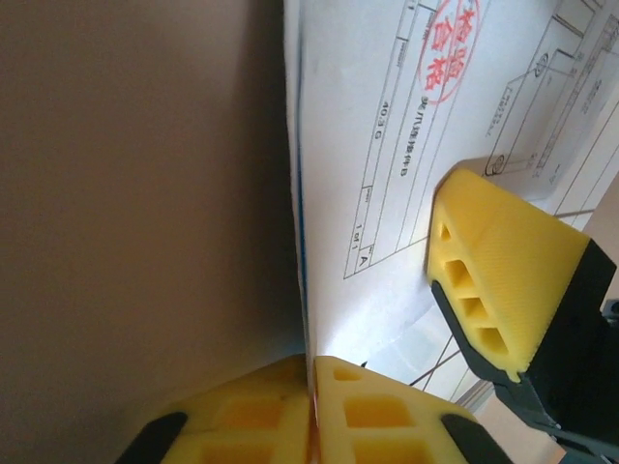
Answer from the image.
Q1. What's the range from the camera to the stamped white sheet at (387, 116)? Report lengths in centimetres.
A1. 8.4 centimetres.

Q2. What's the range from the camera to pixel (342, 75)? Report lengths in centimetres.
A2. 7.0 centimetres.

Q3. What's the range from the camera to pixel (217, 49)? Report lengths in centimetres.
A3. 5.3 centimetres.

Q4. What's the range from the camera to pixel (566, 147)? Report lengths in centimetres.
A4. 20.4 centimetres.

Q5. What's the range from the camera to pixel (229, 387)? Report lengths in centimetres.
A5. 7.3 centimetres.

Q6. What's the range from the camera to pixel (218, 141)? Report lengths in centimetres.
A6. 6.0 centimetres.

